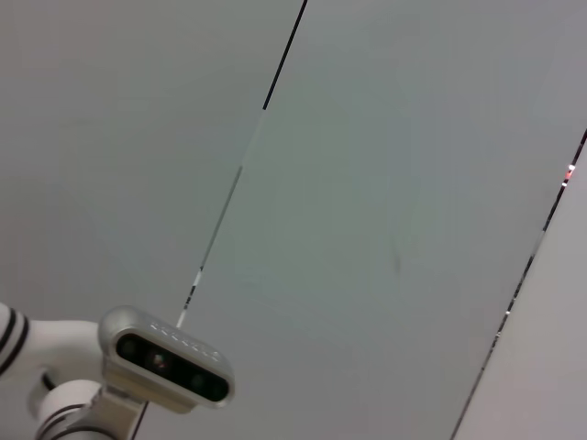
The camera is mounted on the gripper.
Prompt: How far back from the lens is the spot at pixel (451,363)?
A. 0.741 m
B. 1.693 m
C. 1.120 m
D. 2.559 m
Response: A.

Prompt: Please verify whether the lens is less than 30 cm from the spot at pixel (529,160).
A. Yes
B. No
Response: B.

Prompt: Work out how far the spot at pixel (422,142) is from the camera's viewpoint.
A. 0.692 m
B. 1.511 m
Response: A.

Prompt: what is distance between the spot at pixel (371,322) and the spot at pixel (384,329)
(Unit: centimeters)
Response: 2.0 cm

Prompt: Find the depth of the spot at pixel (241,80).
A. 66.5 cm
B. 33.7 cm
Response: A.

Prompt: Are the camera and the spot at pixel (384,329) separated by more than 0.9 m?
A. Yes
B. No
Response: B.

